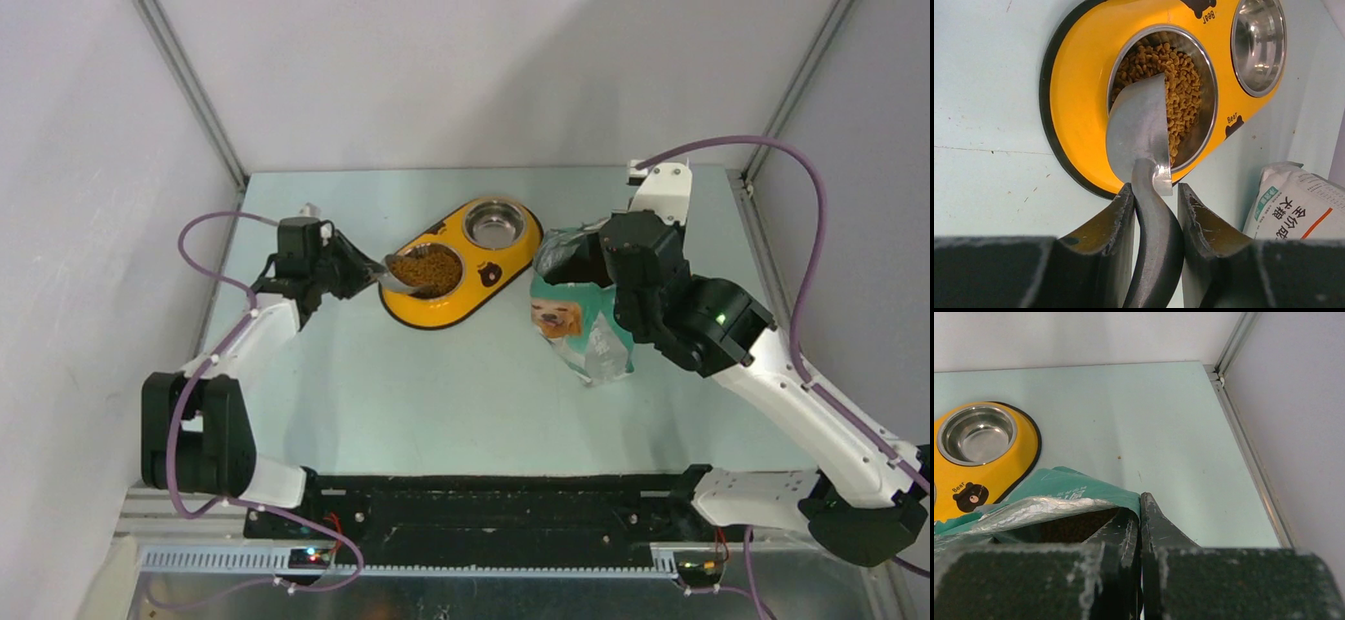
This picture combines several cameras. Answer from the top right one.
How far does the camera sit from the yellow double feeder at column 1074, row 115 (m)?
0.234 m

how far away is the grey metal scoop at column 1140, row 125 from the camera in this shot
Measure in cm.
16.1 cm

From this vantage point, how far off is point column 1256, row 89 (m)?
0.358 m

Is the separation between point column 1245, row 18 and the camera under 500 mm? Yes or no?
Yes

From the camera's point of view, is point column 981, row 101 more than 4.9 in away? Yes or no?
Yes

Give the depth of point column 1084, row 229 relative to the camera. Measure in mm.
87 mm

